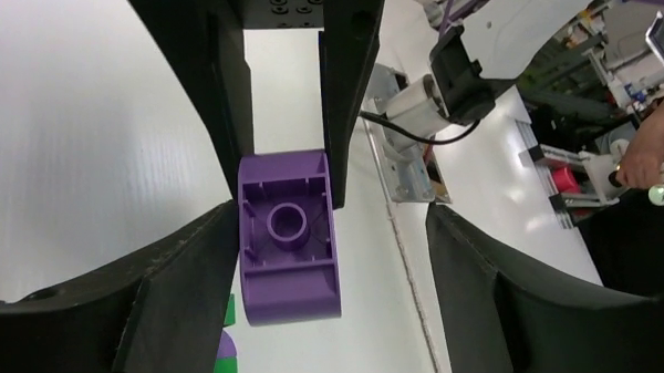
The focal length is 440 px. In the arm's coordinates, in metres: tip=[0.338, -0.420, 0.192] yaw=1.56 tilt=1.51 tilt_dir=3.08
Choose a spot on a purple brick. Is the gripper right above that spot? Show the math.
Purple brick: pixel (287, 234)
Spot straight below the gripper: (314, 224)
Offset right in the image ≈ -0.006 m
Offset up in the image ≈ -0.003 m
Image right, in the arm's axes = (cos(yaw), sin(yaw)) = (cos(1.56), sin(1.56)) = (0.011, 1.000)
Image up, in the arm's axes = (-sin(yaw), cos(yaw)) = (-1.000, 0.011)
Move = offset right × image right + offset up × image up = -0.006 × (0.011, 1.000) + (-0.003) × (-1.000, 0.011) = (0.003, -0.006) m
Target = tip + move = (0.338, -0.420) + (0.003, -0.006) = (0.341, -0.426) m
Length of the move = √(0.003² + (-0.006)²) = 0.007 m
Lined up (within 0.02 m)? 0.007 < 0.02, so yes
